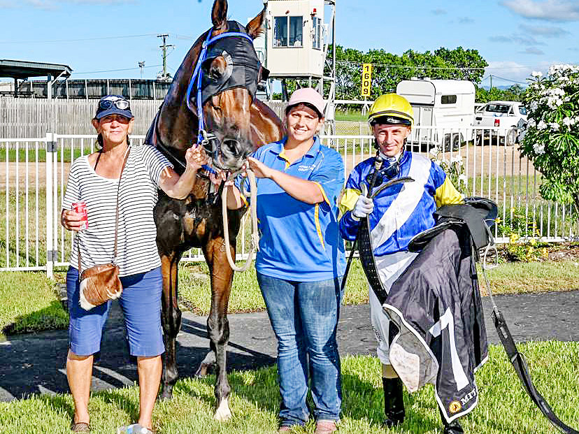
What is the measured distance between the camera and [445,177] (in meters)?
4.28

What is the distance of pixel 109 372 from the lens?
5989 mm

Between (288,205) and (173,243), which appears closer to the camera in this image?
(288,205)

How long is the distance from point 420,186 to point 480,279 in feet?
17.2

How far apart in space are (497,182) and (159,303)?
8.46 meters

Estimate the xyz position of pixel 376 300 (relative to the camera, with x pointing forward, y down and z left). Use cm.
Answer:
(431, 48, -50)

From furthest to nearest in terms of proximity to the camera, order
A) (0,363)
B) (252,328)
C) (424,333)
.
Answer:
(252,328)
(0,363)
(424,333)

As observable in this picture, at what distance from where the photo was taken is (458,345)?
3.91 m

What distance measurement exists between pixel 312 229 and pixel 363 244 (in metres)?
0.30

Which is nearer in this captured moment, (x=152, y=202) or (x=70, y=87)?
(x=152, y=202)

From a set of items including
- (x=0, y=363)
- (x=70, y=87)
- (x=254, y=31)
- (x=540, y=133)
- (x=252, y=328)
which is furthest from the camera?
(x=70, y=87)

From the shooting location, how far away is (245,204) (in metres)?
4.73

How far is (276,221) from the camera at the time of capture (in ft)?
14.2

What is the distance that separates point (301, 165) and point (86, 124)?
30.4 meters

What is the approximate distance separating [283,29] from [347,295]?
2851 centimetres

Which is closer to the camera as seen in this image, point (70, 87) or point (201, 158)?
point (201, 158)

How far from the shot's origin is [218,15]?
14.9 ft

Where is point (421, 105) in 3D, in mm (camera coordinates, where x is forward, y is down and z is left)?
(34326, -5100, -6045)

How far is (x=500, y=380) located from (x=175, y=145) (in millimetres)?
2881

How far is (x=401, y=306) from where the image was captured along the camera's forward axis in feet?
12.7

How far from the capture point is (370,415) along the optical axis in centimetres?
477

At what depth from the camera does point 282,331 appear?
4390 millimetres

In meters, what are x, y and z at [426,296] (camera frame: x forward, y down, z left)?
(3.89, 0.41, -0.71)
